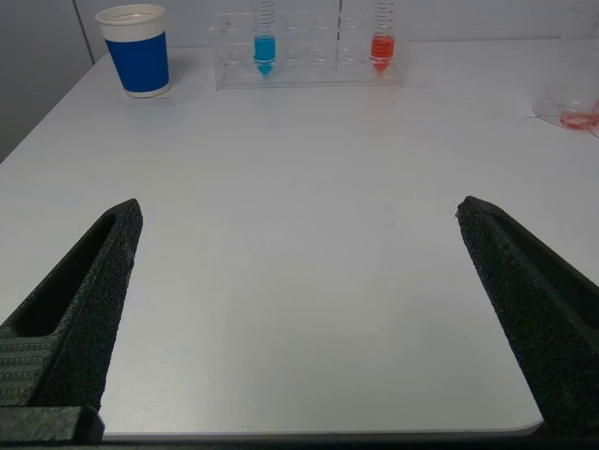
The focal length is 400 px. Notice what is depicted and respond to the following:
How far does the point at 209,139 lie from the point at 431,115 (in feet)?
0.814

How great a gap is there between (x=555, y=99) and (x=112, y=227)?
492 mm

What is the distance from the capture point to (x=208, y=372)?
0.756 feet

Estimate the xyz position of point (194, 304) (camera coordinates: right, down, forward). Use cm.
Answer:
(-7.0, 5.3, 26.5)

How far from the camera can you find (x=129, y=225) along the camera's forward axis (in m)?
0.105

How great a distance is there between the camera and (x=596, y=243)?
312 mm

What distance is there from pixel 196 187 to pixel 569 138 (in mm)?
376

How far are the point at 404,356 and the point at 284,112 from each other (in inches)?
12.37

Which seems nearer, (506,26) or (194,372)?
(194,372)

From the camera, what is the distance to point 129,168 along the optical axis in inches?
14.88

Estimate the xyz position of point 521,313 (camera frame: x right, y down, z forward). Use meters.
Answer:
(0.050, 0.020, 0.094)

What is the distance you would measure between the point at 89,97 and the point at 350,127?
13.09 inches

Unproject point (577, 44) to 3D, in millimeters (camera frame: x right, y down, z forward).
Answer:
(270, -176, 405)

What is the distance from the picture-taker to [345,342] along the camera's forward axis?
9.72 inches

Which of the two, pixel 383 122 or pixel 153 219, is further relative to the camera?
pixel 383 122

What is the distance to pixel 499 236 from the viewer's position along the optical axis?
10.4 cm

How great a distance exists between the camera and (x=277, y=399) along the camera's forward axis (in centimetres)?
22.0

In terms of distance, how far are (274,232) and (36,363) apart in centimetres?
25.2

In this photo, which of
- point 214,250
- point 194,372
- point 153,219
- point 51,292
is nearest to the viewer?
point 51,292

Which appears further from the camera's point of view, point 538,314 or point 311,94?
point 311,94

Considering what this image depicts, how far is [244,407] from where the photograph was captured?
21.7 cm

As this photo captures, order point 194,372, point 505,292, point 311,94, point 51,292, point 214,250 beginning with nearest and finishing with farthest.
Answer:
point 51,292, point 505,292, point 194,372, point 214,250, point 311,94

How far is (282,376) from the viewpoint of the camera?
0.753 ft
